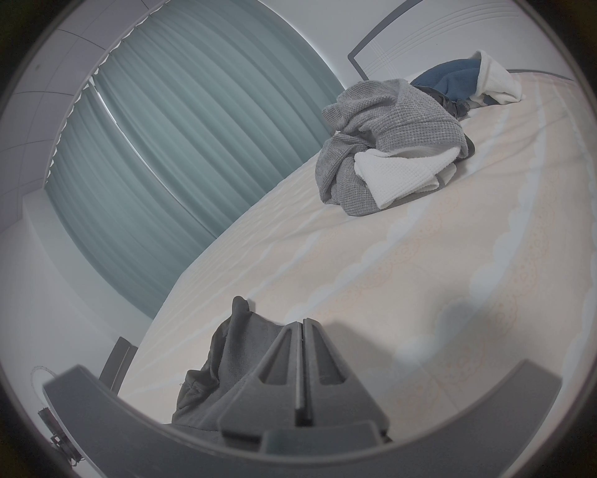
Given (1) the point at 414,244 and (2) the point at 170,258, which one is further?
(2) the point at 170,258

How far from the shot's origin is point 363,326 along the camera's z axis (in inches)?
3.48

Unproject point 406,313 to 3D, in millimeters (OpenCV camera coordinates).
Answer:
(62, 43, 77)

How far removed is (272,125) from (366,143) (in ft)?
4.017

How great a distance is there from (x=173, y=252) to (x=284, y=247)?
1615 millimetres

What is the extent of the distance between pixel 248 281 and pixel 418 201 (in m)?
0.235

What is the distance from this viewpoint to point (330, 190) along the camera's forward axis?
9.72 inches

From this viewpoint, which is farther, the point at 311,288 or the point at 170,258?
the point at 170,258

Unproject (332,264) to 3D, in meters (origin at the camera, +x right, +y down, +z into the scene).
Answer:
(0.032, 0.024, 0.148)

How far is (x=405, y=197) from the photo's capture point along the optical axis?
138 millimetres

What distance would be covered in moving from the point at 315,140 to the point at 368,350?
143.8 centimetres

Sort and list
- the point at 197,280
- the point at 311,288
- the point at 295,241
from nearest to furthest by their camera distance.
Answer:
the point at 311,288 < the point at 295,241 < the point at 197,280

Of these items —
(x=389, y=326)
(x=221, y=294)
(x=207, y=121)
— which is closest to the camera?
(x=389, y=326)

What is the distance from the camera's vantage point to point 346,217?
19.1 cm

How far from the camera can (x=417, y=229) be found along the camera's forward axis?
11.0 centimetres

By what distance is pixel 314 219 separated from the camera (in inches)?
9.56

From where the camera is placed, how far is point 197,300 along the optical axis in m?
0.341

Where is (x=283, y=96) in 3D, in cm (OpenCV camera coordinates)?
(-11.4, -112.8, 101.8)

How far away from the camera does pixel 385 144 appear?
0.443 ft

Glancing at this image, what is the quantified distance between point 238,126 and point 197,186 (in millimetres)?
579

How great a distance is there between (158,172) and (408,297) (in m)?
1.665

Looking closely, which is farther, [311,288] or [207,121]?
[207,121]

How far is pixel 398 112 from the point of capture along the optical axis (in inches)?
4.23
